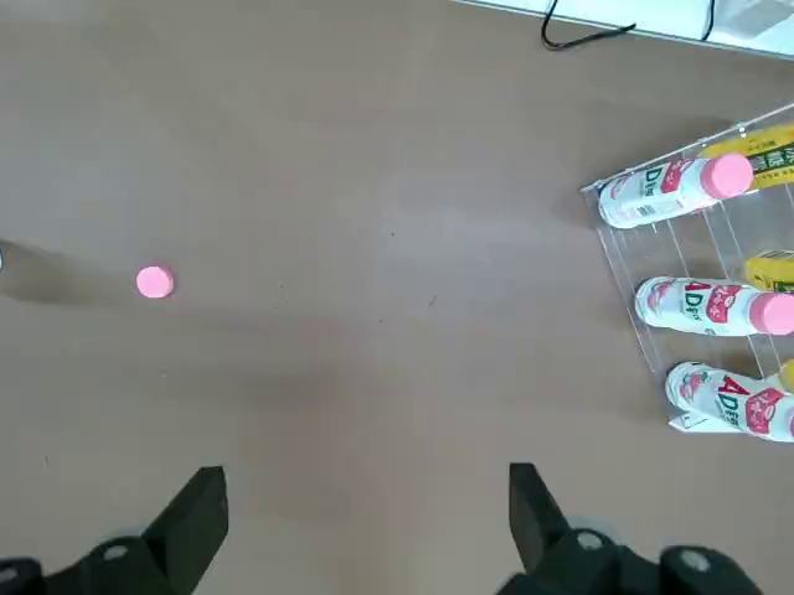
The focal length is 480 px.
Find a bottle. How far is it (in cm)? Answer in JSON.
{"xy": [674, 189], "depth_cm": 47.9}
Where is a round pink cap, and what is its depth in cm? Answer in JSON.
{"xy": [771, 309], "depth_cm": 44.2}
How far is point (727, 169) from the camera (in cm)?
43.3
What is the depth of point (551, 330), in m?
0.634
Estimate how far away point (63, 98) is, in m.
0.571
